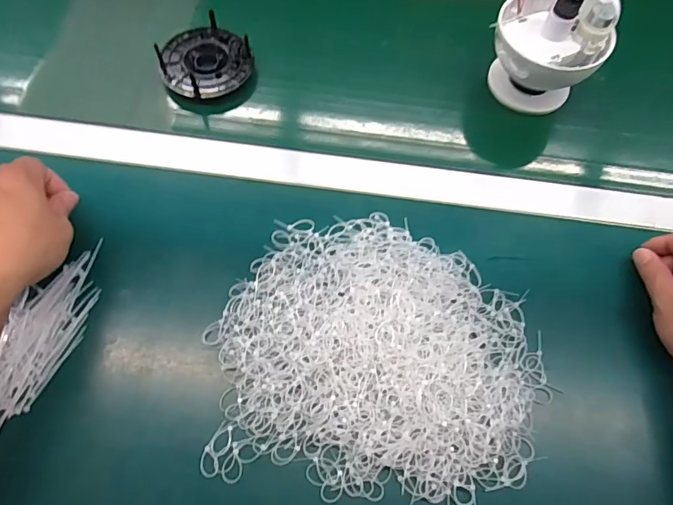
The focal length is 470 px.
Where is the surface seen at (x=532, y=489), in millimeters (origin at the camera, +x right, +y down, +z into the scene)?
(156, 190, 358)

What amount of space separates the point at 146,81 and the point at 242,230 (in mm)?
218

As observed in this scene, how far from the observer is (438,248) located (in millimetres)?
441

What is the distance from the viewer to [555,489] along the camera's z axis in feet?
1.18

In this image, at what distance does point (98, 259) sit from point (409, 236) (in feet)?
0.95

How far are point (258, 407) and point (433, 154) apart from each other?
1.026 ft

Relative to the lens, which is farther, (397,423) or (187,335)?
(187,335)

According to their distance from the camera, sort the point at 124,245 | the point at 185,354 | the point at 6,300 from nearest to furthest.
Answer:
the point at 6,300 < the point at 185,354 < the point at 124,245

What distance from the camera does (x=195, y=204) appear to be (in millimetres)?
470

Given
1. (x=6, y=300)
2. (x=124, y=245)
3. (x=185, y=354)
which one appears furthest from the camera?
(x=124, y=245)

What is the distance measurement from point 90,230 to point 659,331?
1.708 feet

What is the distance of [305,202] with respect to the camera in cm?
47.4

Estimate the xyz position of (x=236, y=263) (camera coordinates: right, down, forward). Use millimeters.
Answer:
(-92, 11, 432)

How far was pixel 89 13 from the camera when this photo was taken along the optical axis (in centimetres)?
57.1

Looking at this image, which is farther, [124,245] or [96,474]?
[124,245]

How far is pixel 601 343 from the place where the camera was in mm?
402

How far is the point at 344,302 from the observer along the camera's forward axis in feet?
1.30

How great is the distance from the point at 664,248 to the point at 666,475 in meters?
0.19

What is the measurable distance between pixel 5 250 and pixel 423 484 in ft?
1.17

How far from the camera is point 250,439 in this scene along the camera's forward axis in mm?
366

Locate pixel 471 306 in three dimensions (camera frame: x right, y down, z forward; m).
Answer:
(0.120, 0.049, 0.410)

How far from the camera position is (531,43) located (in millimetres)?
479
